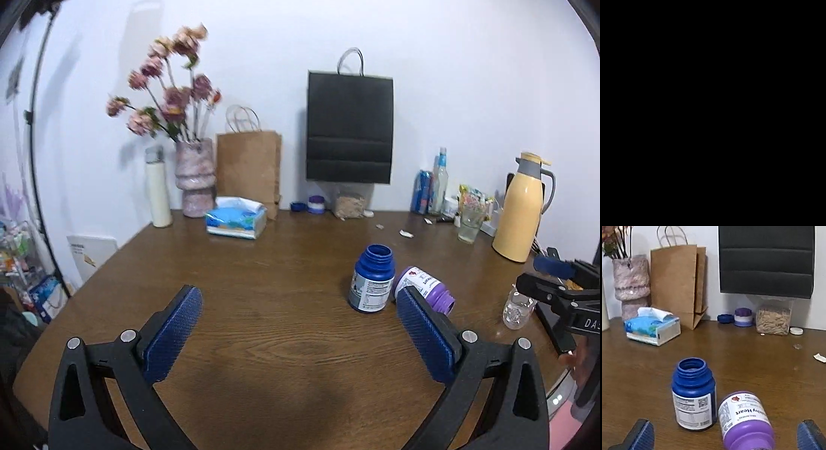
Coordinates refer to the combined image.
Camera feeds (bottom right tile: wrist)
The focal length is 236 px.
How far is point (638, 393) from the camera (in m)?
0.421
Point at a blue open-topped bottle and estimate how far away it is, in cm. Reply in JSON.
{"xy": [693, 394], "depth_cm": 30.5}
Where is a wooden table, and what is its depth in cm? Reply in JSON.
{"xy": [806, 397], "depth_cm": 40.3}
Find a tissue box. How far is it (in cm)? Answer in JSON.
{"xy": [653, 328], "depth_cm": 59.8}
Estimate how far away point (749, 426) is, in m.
0.261
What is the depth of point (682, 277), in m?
0.694
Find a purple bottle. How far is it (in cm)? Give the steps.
Location: (746, 429)
Opposite edges: (723, 441), (769, 421)
Size in pixels = √((769 - 723)² + (441 - 421)²) = 50 px
Actual size ≈ 6.0 cm
Depth = focal length × actual size / size in pixels = 236 × 6.0 / 50 = 28.3 cm
